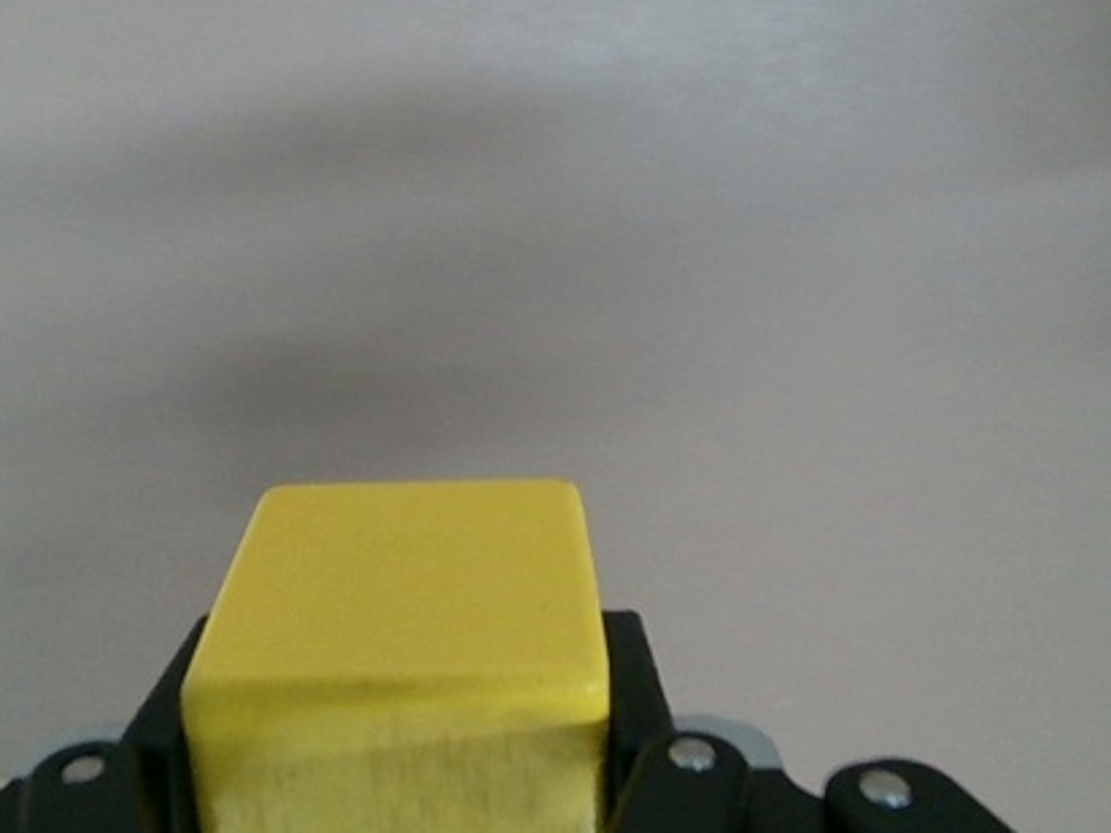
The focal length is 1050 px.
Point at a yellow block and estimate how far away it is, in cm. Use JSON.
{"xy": [392, 702], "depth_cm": 12.0}
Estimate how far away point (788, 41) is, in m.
0.359
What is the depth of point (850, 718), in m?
0.408
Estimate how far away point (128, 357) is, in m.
0.390
